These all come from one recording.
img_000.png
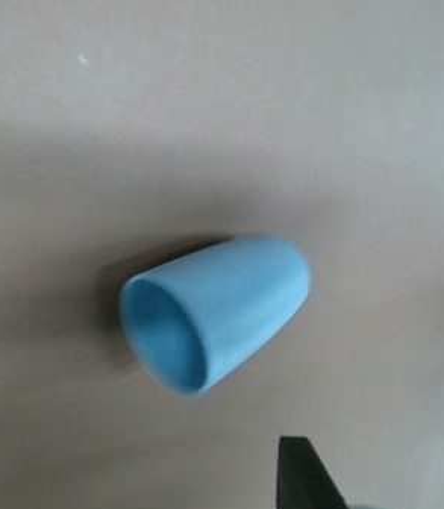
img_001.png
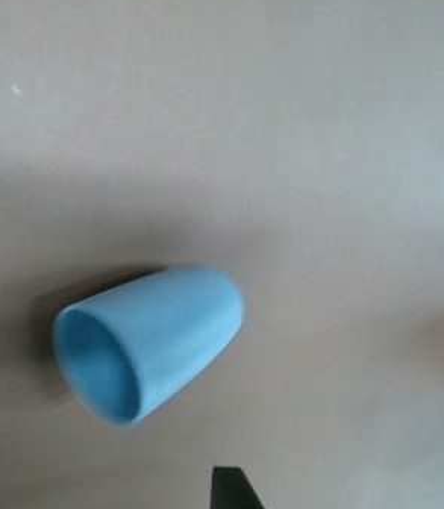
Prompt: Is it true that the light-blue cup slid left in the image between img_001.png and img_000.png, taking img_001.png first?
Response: no

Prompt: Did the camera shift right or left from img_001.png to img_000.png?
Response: left

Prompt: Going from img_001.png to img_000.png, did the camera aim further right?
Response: no

